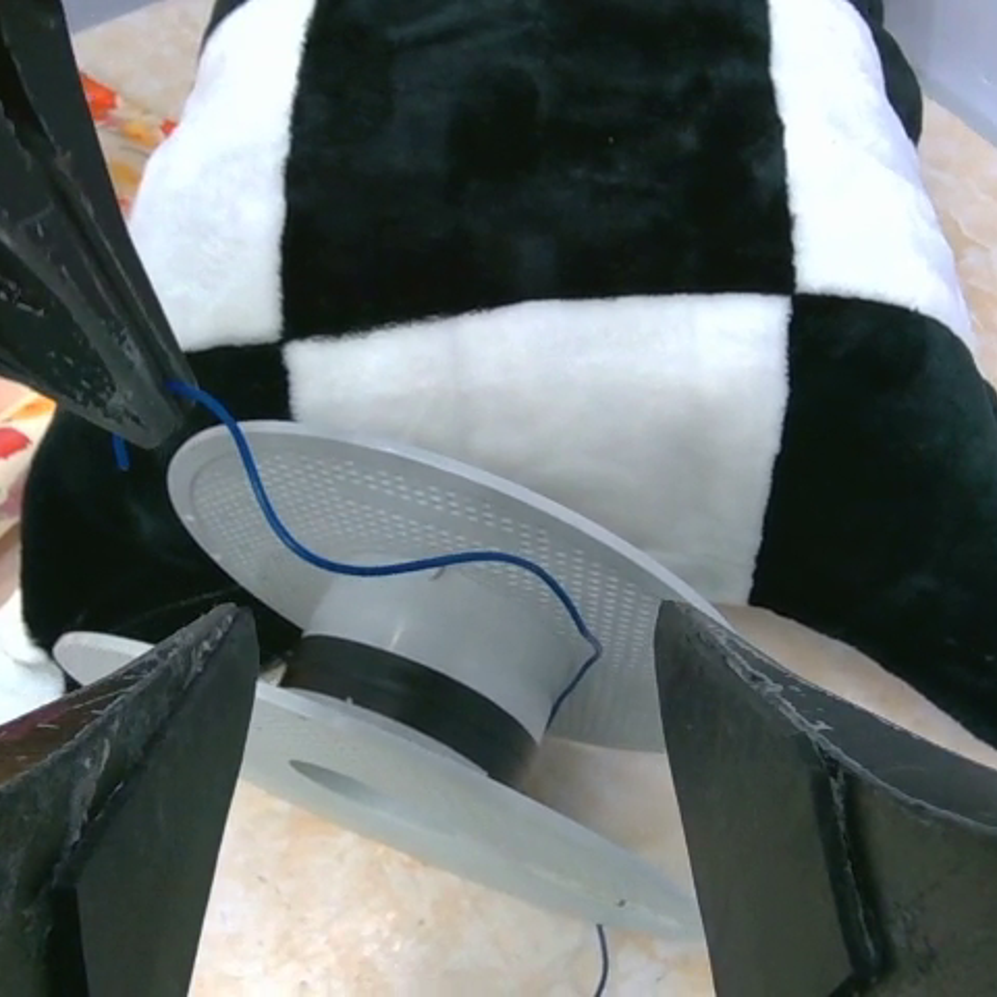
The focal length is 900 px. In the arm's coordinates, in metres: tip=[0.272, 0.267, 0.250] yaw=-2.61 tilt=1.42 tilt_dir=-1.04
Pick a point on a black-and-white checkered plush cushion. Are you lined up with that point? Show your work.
Black-and-white checkered plush cushion: pixel (541, 244)
Where the gripper would land if lowered straight down: (459, 862)
Gap right in the image ≈ 0.023 m
Gap up in the image ≈ 0.150 m
Image right, in the arm's axes = (cos(yaw), sin(yaw)) = (cos(-2.61), sin(-2.61)) = (-0.862, -0.507)
Image up, in the arm's axes = (-sin(yaw), cos(yaw)) = (0.507, -0.862)
Move = gap right · image right + gap up · image up = 0.023 · (-0.862, -0.507) + 0.150 · (0.507, -0.862) = (0.056, -0.141) m
Target = tip + move = (0.272, 0.267) + (0.056, -0.141) = (0.328, 0.126) m
Length of the move = √(0.056² + (-0.141)²) = 0.152 m
Lined up (within 0.02 m)? 0.152 ≥ 0.02, so no
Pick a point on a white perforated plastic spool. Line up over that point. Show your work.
White perforated plastic spool: pixel (376, 499)
Where the gripper would land if lowered straight down: (459, 862)
Gap right in the image ≈ -0.021 m
Gap up in the image ≈ 0.062 m
Image right, in the arm's axes = (cos(yaw), sin(yaw)) = (cos(-2.61), sin(-2.61)) = (-0.862, -0.507)
Image up, in the arm's axes = (-sin(yaw), cos(yaw)) = (0.507, -0.862)
Move = gap right · image right + gap up · image up = -0.021 · (-0.862, -0.507) + 0.062 · (0.507, -0.862) = (0.050, -0.043) m
Target = tip + move = (0.272, 0.267) + (0.050, -0.043) = (0.322, 0.224) m
Length of the move = √(0.050² + (-0.043)²) = 0.066 m
Lined up before the move (within 0.02 m)? 0.066 ≥ 0.02, so no
